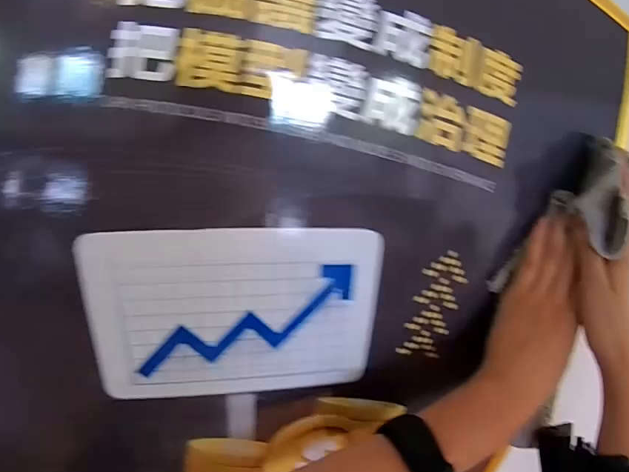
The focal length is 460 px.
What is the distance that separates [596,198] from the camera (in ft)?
0.858

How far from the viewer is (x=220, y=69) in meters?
0.229

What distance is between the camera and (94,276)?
0.795 feet

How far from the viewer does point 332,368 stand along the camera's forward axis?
0.295 metres

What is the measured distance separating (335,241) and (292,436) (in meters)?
0.145

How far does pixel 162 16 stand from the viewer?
0.701 feet

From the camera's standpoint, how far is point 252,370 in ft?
0.927

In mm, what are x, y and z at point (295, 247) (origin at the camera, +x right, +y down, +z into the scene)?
(-11, 7, 269)

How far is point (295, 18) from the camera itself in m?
0.230

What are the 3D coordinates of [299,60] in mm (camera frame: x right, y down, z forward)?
(-4, -95, 237)

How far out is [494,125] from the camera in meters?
0.274

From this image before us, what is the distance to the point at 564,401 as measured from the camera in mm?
323

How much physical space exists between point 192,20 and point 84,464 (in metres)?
0.924

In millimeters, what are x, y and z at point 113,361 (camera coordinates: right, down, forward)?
(-124, 78, 258)
